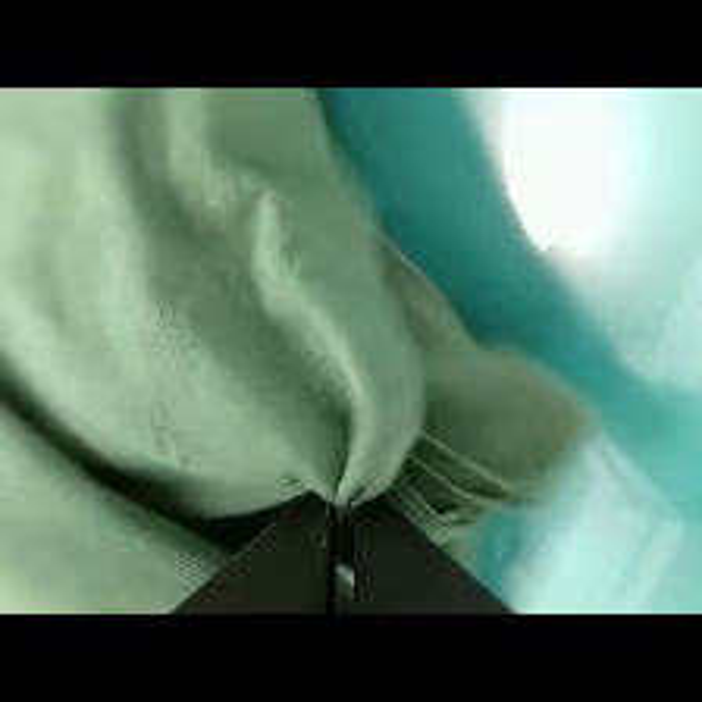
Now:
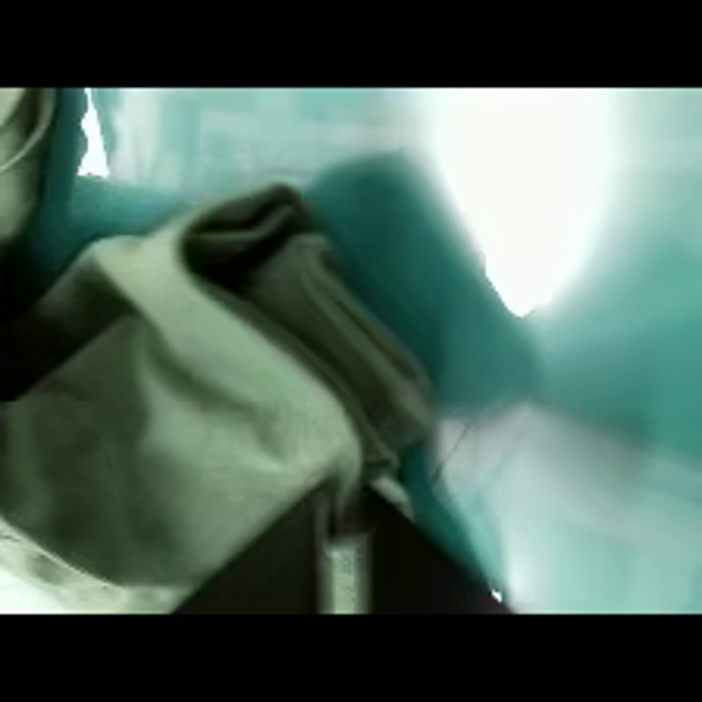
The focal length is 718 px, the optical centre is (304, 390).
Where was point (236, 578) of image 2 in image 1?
on the gripper
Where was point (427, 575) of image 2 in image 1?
on the gripper
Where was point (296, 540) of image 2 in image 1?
on the gripper
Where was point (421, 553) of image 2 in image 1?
on the gripper
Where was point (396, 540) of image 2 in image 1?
on the gripper
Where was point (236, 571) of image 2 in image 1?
on the gripper
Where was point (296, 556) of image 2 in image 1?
on the gripper
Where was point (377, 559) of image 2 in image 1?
on the gripper
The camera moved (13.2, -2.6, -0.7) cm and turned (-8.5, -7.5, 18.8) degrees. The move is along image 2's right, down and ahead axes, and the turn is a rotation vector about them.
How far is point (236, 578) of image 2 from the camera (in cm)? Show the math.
Same point in image 1: it moves with the camera, so can't triangulate
Depth ~ 11.6 cm
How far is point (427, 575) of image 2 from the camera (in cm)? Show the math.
Same point in image 1: it moves with the camera, so can't triangulate
Depth ~ 11.6 cm
